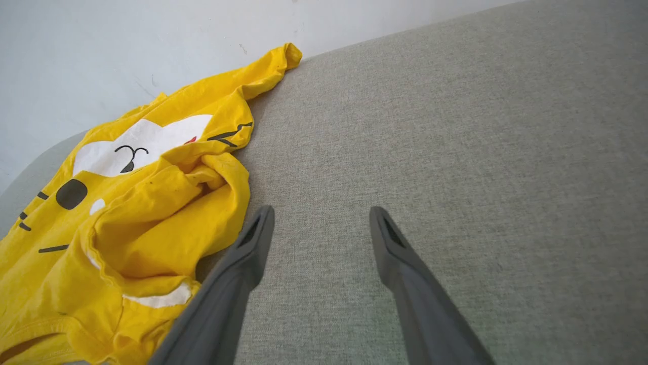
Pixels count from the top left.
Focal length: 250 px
Query: Let me know the depth of the surface at (498, 134).
Result: 169 mm.
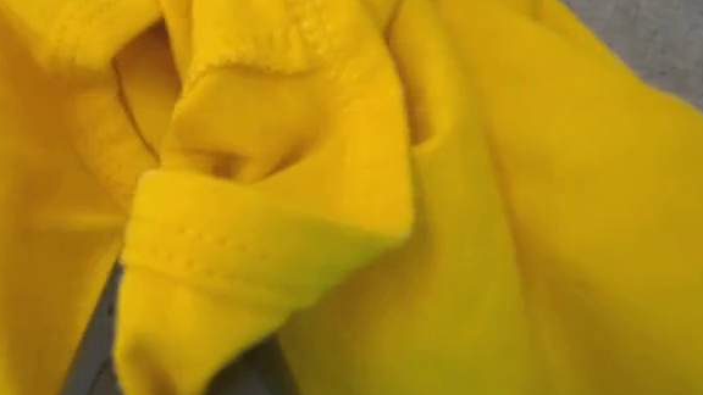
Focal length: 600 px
Query: Let me know the depth of the surface at (38, 20).
Result: 92 mm.
